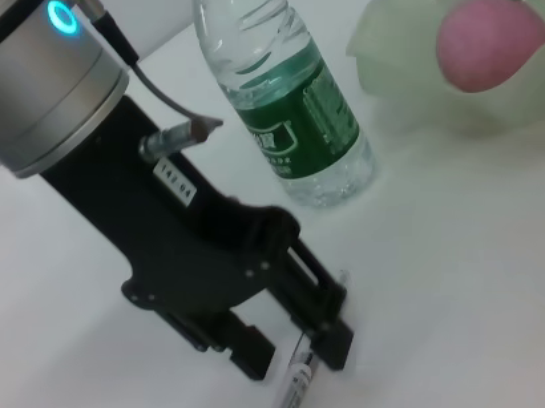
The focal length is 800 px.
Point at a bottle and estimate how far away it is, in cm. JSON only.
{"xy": [261, 52], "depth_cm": 43.5}
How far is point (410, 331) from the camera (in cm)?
37.8
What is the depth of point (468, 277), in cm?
38.8
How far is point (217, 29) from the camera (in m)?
0.436
